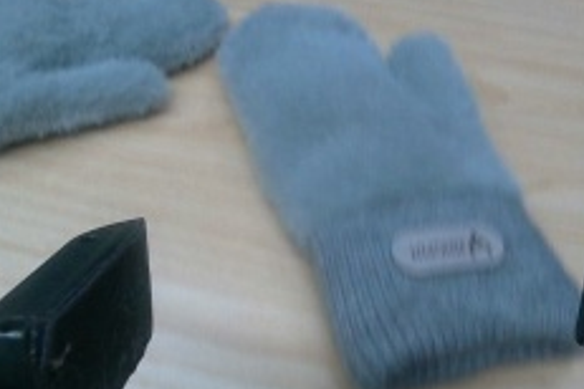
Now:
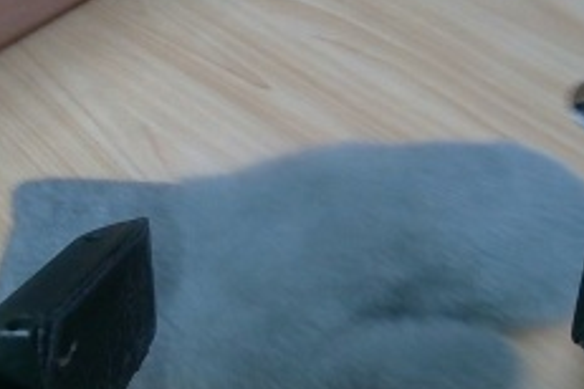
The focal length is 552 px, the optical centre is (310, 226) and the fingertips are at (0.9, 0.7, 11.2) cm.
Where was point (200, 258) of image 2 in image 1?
out of view
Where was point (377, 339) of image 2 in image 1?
[50, 76]
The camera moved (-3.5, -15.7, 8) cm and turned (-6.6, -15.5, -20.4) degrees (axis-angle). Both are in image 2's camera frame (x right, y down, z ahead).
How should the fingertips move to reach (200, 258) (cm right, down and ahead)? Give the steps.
Same point in image 1: out of view, so can't triangulate
Depth by eye ≈ 18.3 cm
Right of the camera = (x - centre x) × depth / focal length = (200 - 310) × 18.3 / 552 = -3.6 cm
Down from the camera = (y - centre y) × depth / focal length = (258 - 226) × 18.3 / 552 = 1.1 cm
From the fingertips = (right, down, depth) - fingertips = (-3.6, 1.1, 18.3) - (0.9, 0.7, 11.2) = (-4.5, 0.4, 7.1) cm
Would the fingertips close on that exact spot? no
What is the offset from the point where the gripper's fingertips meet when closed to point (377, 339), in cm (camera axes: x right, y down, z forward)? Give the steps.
Same point in image 1: (50, 76)
Lens distortion: small
Corrected for the turn = (50, 76) rotated by (6.6, 15.5, 20.4) degrees = (281, -35)
Shift in y = -35 - 339 = -374 px
Pixels from centre = -35 - 226 = -261 px
Depth = (focal length × move down - pixels from centre × move ahead) / shift = (552 × (-15.7) - (-261) × 8) / (-374) = (-8666.4 - (-2088)) / (-374) = -6578.4 / (-374) = 17.6 cm
Right of the camera = (x - centre x) × depth / focal length = (377 - 310) × 17.6 / 552 = 2.1 cm
Down from the camera = (y - centre y) × depth / focal length = (339 - 226) × 17.6 / 552 = 3.6 cm
From the fingertips = (right, down, depth) - fingertips = (2.1, 3.6, 17.6) - (0.9, 0.7, 11.2) = (1.2, 2.9, 6.4) cm
Would the fingertips close on that exact spot? no
